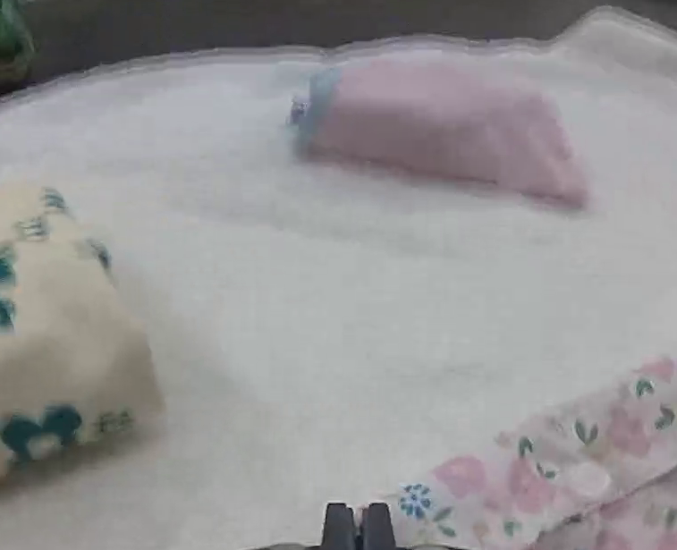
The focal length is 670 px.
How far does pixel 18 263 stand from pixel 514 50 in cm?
52.1

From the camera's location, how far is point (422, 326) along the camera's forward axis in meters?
0.250

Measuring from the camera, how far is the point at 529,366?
23.8 cm

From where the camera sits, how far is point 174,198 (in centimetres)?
31.3

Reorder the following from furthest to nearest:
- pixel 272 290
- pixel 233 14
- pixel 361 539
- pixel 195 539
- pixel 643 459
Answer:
pixel 233 14, pixel 272 290, pixel 643 459, pixel 195 539, pixel 361 539

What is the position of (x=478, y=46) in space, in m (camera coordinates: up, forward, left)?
(0.219, 0.598, -0.129)

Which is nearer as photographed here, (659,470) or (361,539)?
(361,539)

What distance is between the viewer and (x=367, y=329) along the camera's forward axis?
0.246 metres

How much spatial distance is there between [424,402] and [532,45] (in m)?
0.509

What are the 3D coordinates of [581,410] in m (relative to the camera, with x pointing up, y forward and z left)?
(-0.043, 0.206, -0.080)

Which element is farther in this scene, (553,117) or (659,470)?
(553,117)

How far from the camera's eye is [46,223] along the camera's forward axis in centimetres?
18.8

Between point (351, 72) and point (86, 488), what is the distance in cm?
26.1

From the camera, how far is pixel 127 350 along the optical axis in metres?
0.180

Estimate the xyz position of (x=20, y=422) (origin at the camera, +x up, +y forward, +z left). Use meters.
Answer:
(-0.038, 0.165, 0.088)

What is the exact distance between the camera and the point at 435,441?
0.204m

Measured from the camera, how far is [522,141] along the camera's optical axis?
0.366m

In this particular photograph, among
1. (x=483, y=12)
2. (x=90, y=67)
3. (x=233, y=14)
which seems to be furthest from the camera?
(x=483, y=12)

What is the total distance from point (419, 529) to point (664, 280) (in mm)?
203

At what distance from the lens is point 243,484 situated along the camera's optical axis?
0.183 meters

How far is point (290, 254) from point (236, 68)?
224 millimetres

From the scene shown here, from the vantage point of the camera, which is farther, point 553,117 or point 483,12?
point 483,12

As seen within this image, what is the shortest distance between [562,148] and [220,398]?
0.263 metres
